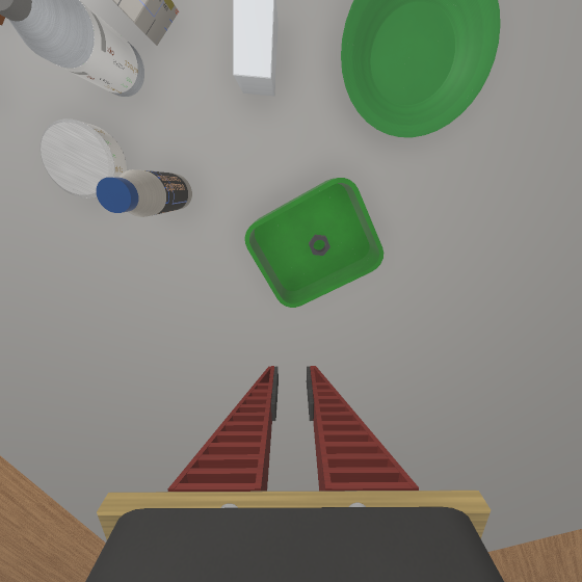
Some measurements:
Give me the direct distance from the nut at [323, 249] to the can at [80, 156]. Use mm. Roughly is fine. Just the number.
312
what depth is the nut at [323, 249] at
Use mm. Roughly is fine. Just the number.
379
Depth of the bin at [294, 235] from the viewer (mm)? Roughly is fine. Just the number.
383
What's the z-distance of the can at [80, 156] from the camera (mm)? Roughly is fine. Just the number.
320
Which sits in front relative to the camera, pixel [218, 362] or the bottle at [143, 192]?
bottle at [143, 192]
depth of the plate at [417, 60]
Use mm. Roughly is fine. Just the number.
310
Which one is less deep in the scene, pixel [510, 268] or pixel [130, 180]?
pixel [130, 180]
